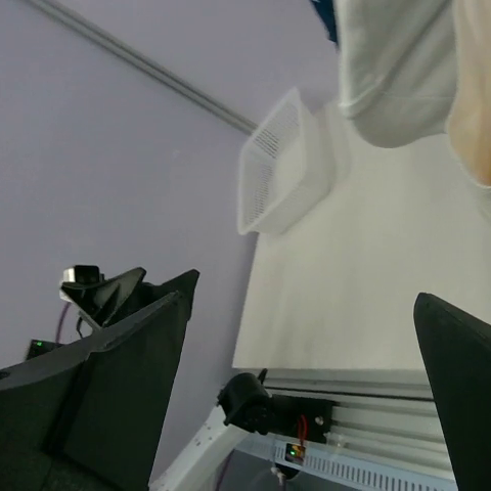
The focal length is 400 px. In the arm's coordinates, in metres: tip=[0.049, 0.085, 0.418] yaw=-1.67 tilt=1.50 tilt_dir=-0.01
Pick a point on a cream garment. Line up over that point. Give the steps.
Cream garment: pixel (397, 43)
Going straight down, the gripper lands: right of the picture
Error right in the picture ≈ 0.043 m (measured parallel to the ground, though from here the point appears left of the landing spot)
Error up in the picture ≈ 0.162 m
Picture right, in the arm's axes = (cos(yaw), sin(yaw)) = (cos(-1.67), sin(-1.67)) = (-0.099, -0.995)
Picture up, in the arm's axes = (-sin(yaw), cos(yaw)) = (0.995, -0.099)
Move = error right · picture right + error up · picture up = 0.043 · (-0.099, -0.995) + 0.162 · (0.995, -0.099) = (0.157, -0.059) m
Goal = tip + move = (0.049, 0.085) + (0.157, -0.059) = (0.206, 0.026) m
Distance to move = √(0.157² + (-0.059)²) = 0.168 m
Lined up already (within 0.02 m)? 0.168 ≥ 0.02, so no
